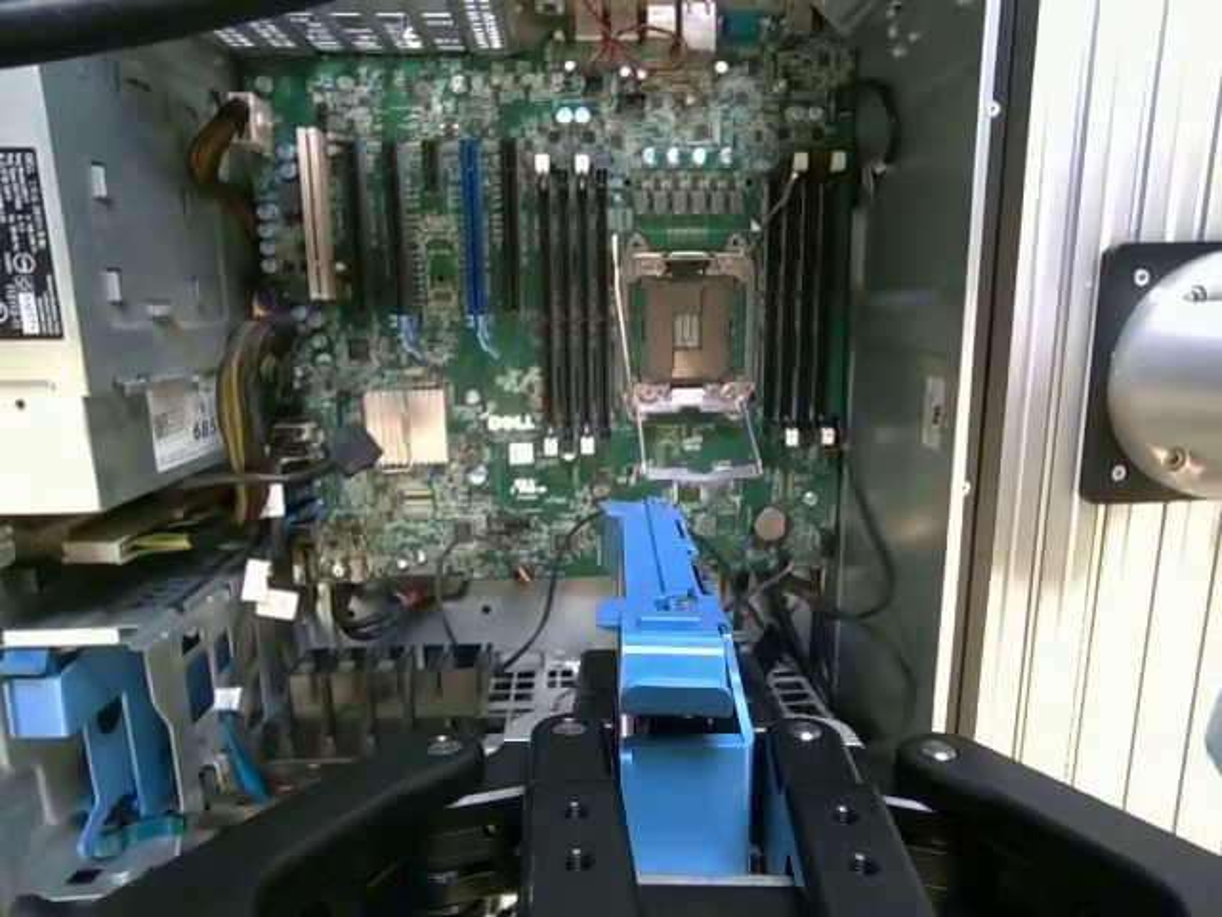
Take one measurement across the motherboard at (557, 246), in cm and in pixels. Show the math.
Physical size ≈ 26.4 cm
Edges: (549, 45), (569, 528)
Apparent size = √((569 − 549)² + (528 − 45)²) = 483 px
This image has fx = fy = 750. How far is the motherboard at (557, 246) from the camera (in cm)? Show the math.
Distance from the camera = focal length × physical size ÷ apparent size = 750 × 26.4 ÷ 483 = 41.0 cm
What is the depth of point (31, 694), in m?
0.304
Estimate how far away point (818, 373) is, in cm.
43.3
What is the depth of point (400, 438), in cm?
42.4
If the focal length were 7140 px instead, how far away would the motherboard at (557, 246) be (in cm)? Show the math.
Distance from the camera = focal length × physical size ÷ apparent size = 7140 × 26.4 ÷ 483 = 390.3 cm
